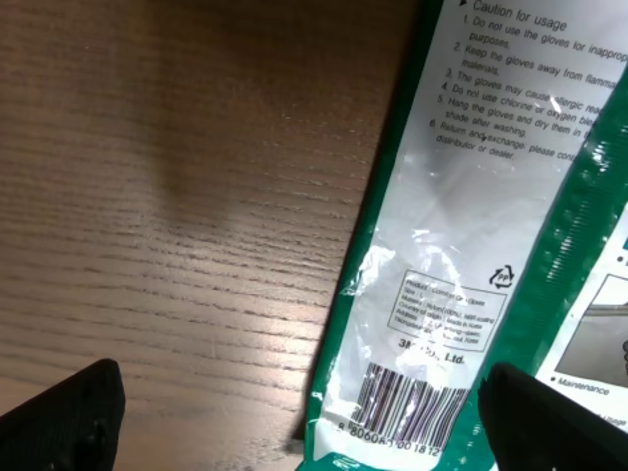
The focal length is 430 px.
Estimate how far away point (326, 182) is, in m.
0.139
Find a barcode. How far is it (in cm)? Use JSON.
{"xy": [407, 411], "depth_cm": 15.8}
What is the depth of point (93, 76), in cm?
12.6
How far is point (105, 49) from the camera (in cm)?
12.4
